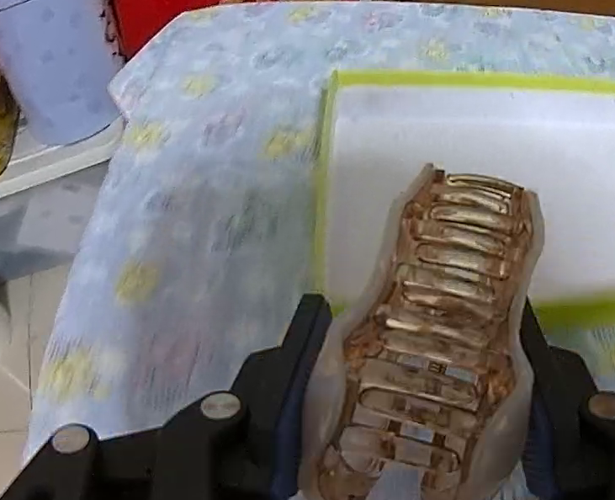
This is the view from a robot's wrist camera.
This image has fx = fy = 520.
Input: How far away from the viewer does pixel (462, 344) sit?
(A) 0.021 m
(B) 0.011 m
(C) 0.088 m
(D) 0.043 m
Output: C
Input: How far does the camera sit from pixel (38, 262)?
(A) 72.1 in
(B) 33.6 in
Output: B
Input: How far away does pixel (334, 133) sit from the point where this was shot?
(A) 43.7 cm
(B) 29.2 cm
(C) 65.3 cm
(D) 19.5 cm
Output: B
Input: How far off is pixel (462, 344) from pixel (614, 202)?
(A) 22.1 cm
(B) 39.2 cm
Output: A
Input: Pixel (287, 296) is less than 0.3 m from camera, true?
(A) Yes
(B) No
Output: A
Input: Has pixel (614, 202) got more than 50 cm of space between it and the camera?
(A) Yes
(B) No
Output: B
